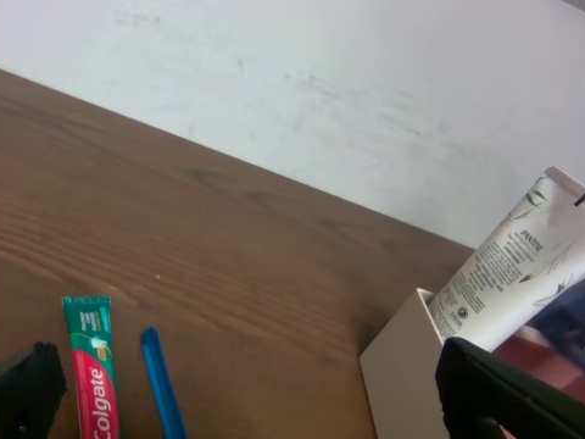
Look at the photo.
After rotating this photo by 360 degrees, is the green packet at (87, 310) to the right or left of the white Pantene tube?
left

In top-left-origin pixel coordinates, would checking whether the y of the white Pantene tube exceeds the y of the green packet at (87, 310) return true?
no

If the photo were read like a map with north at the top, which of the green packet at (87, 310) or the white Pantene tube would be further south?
the green packet

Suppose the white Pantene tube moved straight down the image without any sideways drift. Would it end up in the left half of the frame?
no

